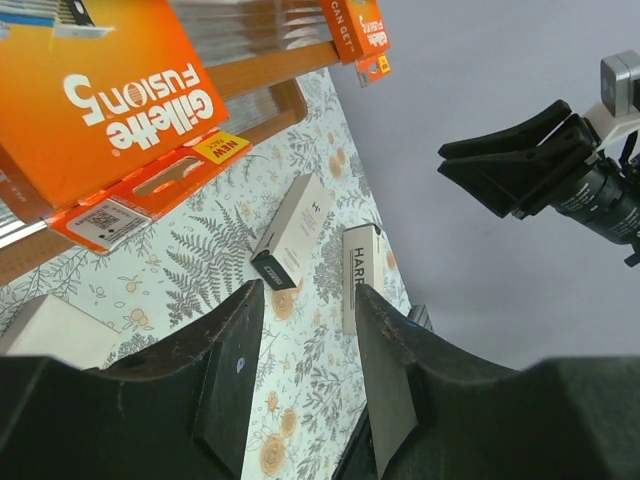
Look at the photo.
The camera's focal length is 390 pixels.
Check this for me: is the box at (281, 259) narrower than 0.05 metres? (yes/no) no
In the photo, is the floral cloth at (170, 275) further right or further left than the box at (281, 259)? left
